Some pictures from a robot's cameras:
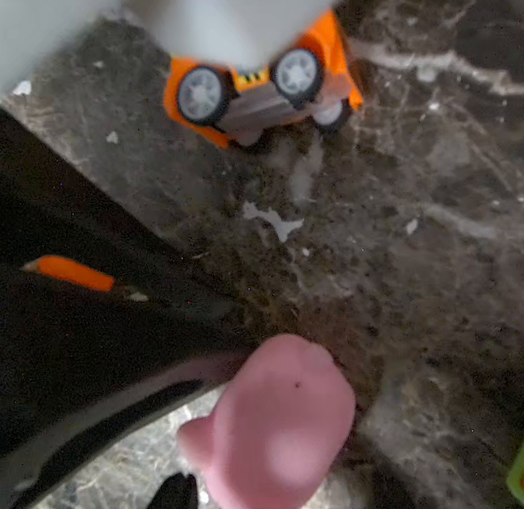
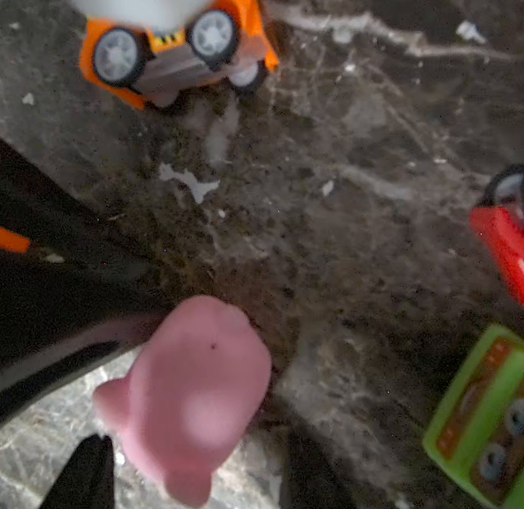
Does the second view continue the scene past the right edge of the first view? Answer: Yes
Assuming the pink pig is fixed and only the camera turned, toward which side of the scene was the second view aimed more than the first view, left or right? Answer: Right
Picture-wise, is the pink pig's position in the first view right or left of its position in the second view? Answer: Right
